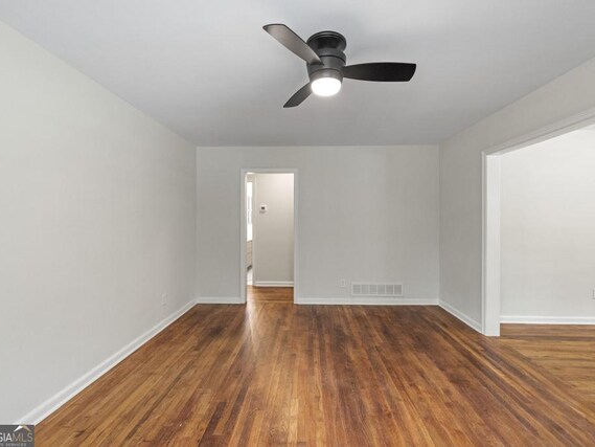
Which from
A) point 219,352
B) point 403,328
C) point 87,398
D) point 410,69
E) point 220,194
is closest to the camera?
point 410,69

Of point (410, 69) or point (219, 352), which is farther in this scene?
point (219, 352)

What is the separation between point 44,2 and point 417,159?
4311 millimetres

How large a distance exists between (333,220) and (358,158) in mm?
1032

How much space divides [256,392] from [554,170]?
420cm

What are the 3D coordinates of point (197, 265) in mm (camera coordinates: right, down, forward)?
(-1570, 655, 4586)

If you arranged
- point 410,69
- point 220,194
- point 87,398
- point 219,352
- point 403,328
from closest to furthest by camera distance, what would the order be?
point 410,69
point 87,398
point 219,352
point 403,328
point 220,194

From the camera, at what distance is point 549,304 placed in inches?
140

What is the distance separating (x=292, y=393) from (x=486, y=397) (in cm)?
144

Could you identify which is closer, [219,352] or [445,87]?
[445,87]

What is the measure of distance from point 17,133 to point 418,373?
3326 mm

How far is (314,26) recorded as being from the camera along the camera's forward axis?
1.65m

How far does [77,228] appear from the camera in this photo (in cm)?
225

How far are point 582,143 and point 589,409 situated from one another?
3.12 metres

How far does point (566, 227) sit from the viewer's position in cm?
354

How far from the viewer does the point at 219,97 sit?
2.68 m

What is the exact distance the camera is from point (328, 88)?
175cm

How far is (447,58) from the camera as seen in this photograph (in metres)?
1.99

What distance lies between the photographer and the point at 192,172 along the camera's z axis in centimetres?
442

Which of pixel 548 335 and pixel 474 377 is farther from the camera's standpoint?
pixel 548 335

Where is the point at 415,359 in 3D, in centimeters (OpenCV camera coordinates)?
(111, 127, 270)

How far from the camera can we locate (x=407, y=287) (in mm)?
4472

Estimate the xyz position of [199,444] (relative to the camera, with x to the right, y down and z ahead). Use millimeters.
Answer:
(-570, 1282, 1700)
